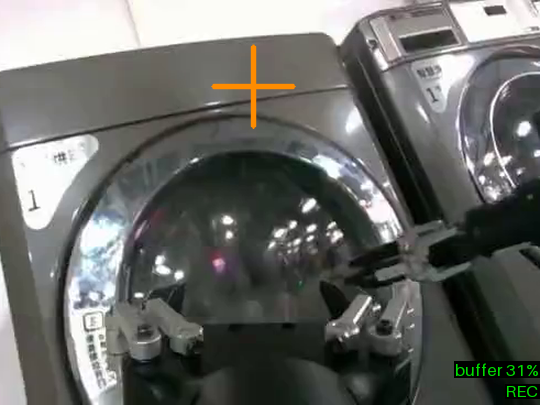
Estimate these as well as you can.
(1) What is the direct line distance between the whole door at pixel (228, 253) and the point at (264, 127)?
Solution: Estimated: 22.3 centimeters.
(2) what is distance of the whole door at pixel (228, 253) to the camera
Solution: Its depth is about 57.1 centimeters.
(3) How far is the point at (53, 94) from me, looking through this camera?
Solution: It's roughly 54.4 centimeters from the lens.
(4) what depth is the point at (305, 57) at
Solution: The depth is 73.1 centimeters.
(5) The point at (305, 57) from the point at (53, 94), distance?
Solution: 46.5 centimeters
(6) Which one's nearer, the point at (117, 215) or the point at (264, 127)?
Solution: It's the point at (117, 215).
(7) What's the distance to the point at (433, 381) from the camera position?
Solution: It's about 62.9 centimeters away.
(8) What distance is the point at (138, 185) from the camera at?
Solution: The depth is 51.2 centimeters.
